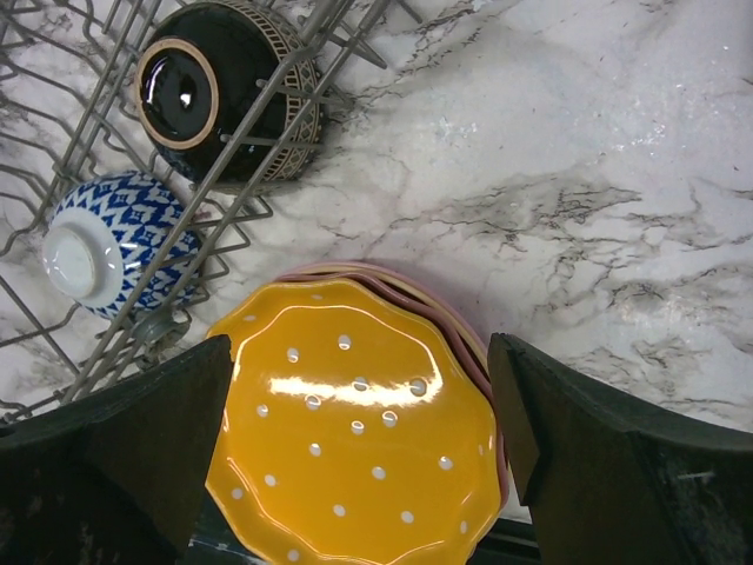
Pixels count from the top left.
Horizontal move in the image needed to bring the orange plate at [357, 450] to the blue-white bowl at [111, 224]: left.
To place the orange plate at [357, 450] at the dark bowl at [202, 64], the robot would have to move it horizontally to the left in the image.
